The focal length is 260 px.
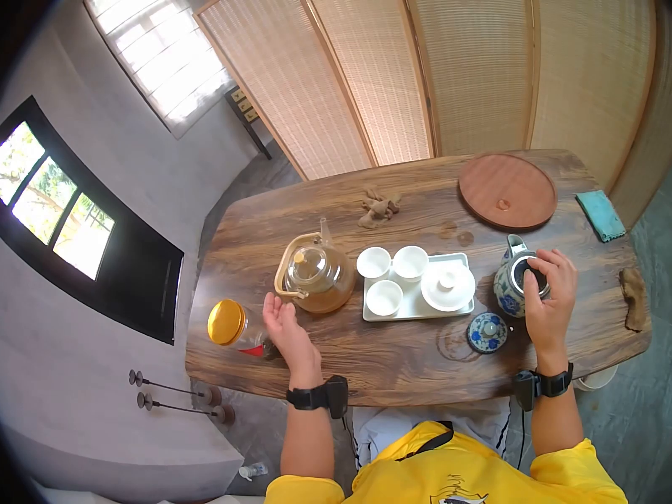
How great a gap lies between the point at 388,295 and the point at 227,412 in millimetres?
1359

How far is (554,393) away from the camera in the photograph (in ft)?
0.730

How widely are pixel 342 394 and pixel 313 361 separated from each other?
0.230ft

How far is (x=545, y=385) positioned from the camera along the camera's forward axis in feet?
0.772

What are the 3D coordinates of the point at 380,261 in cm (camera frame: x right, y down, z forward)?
(8.3, 1.8, 47.9)

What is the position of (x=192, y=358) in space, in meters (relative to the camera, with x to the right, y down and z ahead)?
(-0.403, 0.286, 0.589)

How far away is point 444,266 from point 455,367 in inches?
7.04

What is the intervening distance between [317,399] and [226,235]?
60.3cm

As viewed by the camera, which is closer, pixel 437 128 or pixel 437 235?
pixel 437 235

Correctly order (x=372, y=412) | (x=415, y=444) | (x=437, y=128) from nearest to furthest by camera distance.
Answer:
(x=415, y=444) < (x=372, y=412) < (x=437, y=128)

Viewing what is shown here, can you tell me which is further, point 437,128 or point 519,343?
point 437,128

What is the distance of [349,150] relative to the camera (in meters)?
1.461

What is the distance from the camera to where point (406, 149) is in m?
1.169

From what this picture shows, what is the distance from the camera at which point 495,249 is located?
1.485ft

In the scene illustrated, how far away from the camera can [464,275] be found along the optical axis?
1.280ft

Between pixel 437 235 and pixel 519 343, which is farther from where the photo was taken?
pixel 437 235

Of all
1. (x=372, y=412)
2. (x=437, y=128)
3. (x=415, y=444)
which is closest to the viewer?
(x=415, y=444)

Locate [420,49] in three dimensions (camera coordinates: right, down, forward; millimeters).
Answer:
(258, -686, 635)

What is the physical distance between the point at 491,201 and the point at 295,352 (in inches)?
19.76

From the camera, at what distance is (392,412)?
514mm

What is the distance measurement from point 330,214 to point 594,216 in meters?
0.669

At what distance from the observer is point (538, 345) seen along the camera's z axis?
0.247 m

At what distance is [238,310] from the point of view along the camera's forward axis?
412 millimetres
